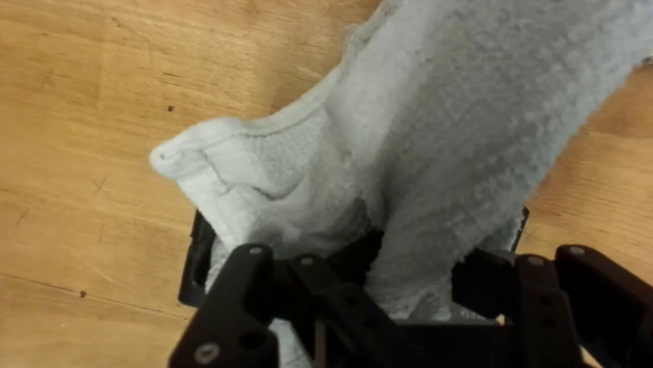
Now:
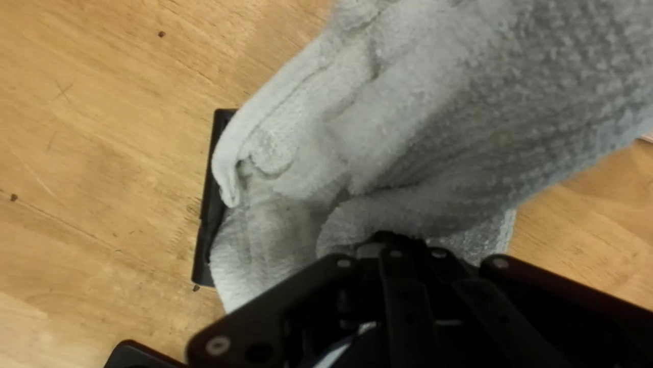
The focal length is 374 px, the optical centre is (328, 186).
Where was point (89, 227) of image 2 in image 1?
[154, 304]
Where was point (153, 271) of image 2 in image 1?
hidden
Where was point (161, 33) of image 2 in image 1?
[170, 108]
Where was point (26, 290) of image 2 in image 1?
out of view
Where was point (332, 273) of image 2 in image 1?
on the gripper
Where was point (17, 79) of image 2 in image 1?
[59, 187]
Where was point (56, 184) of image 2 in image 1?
[116, 272]
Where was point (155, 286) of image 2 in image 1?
hidden
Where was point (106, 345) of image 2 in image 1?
out of view
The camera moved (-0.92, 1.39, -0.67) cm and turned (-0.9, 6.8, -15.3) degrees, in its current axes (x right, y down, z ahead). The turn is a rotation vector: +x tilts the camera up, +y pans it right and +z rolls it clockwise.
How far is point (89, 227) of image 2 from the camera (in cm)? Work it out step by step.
Match in image 1: (154, 304)
Lens distortion: small
With the camera's turn undone = (154, 304) rotated by (0.9, -6.8, 15.3) degrees = (71, 246)
Shift in y = 246 - 227 = 19 px
Pixels from centre = 246 - 186 = 60 px
Depth = (focal length × move down - pixels from centre × move ahead) / shift = (374 × 1.39 - 60 × (-0.67)) / 19 = (519.86 - (-40.2)) / 19 = 560.06 / 19 = 29.5 cm
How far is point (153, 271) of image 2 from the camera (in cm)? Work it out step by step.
Match in image 1: hidden, so can't triangulate
Estimated depth ≈ 30.5 cm
